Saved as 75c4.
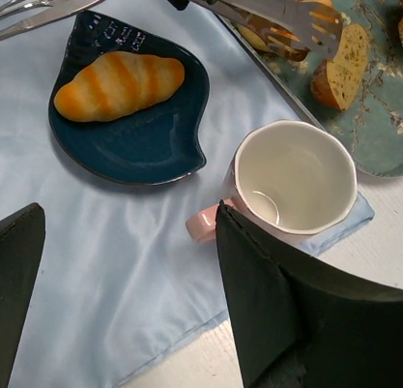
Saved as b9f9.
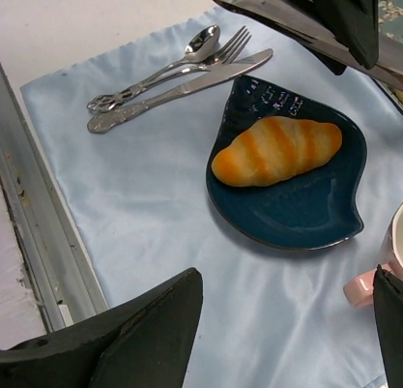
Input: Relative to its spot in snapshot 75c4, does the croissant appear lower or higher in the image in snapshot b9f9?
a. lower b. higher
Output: a.
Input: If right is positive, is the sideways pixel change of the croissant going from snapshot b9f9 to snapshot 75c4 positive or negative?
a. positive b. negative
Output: b.
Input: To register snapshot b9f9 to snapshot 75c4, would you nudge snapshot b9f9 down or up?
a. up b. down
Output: a.
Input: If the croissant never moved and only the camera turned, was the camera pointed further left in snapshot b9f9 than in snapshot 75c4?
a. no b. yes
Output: b.
